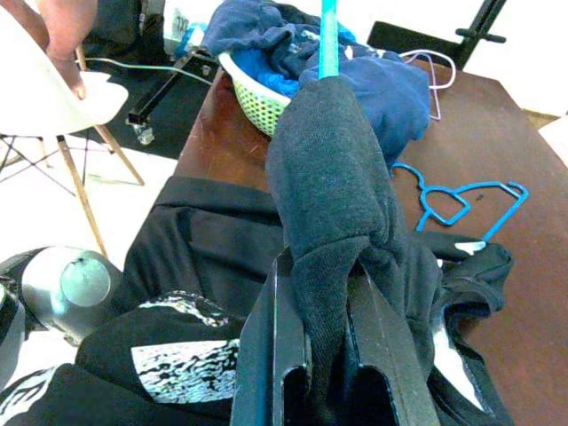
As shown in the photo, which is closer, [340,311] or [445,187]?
[340,311]

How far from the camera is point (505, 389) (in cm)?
31.3

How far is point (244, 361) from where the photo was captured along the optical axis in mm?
66

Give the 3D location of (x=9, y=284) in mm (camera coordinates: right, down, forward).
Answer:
(-248, 70, 319)

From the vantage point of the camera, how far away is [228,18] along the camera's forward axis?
18.40 inches

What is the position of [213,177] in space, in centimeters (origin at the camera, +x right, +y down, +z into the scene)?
(-8.4, -3.4, 41.8)

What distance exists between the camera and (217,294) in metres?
0.322

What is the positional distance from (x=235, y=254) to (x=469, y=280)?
0.698ft

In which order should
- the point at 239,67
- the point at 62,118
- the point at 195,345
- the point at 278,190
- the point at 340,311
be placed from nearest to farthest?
the point at 340,311 < the point at 278,190 < the point at 195,345 < the point at 239,67 < the point at 62,118

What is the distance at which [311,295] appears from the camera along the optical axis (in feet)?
0.232

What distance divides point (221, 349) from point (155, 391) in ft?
0.147

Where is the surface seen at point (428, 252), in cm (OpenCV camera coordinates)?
(7.8, 2.5, 19.6)

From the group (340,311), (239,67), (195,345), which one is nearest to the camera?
(340,311)

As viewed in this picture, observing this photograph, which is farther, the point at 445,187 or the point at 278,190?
the point at 445,187

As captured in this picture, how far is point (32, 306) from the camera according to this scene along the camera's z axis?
1.082ft

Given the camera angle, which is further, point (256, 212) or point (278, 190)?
point (256, 212)

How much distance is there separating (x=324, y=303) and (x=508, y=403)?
1.095ft

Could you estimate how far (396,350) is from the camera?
65mm

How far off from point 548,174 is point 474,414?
0.471 metres

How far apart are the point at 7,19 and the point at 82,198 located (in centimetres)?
50.1

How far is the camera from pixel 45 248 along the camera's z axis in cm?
36.0

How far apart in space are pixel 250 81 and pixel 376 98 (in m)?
0.149

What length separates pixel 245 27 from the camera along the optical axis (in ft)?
1.548
